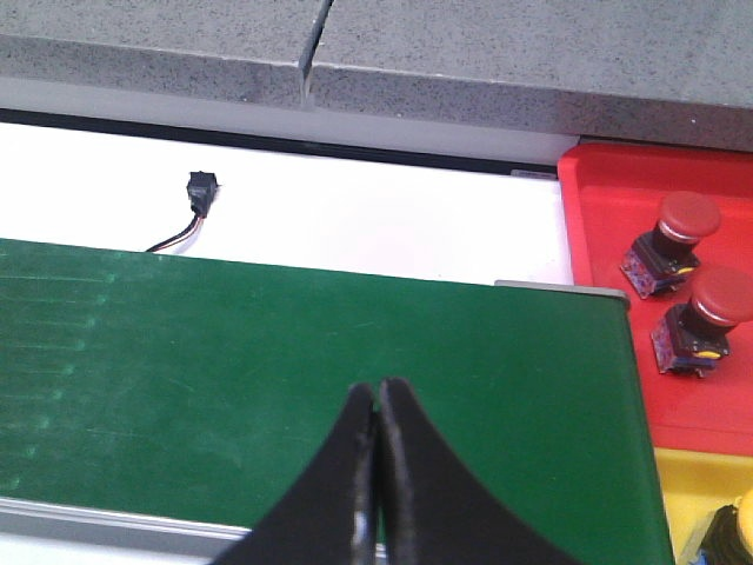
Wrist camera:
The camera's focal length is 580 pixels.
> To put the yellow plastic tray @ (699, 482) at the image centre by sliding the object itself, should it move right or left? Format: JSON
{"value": "left"}
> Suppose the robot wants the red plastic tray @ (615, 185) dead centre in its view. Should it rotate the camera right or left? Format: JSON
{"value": "right"}
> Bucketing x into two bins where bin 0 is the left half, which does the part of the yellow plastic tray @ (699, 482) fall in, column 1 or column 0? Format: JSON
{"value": "column 1"}
